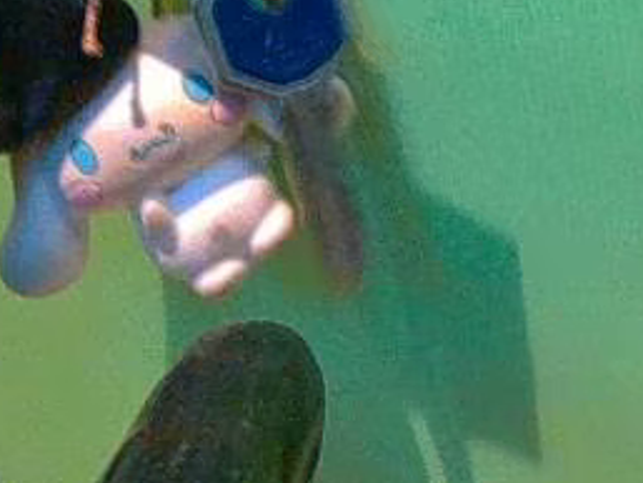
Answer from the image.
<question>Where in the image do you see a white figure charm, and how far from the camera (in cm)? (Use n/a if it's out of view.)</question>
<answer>(153, 161), 13.4 centimeters</answer>
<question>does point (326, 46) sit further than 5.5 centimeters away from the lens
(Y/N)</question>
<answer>Y</answer>
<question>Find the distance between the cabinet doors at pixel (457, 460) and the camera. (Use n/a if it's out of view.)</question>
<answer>n/a</answer>
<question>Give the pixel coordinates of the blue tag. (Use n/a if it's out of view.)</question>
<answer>(271, 13)</answer>
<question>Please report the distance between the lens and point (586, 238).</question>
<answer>15.5 centimeters</answer>
